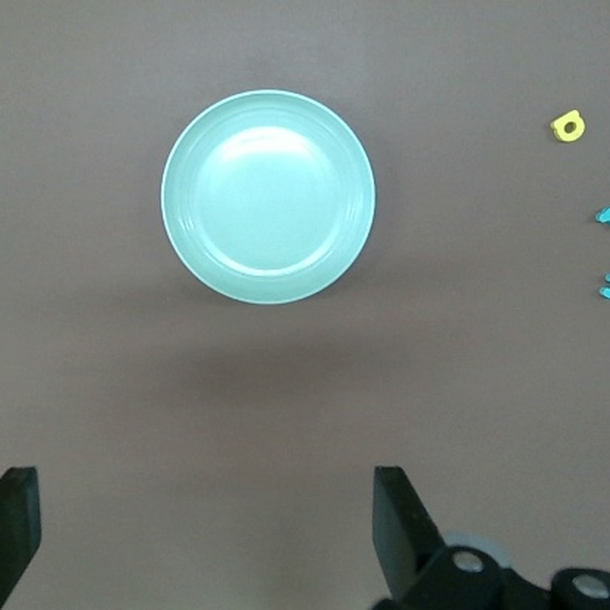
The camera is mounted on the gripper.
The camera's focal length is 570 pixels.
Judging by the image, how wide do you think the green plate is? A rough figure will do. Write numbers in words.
twenty centimetres
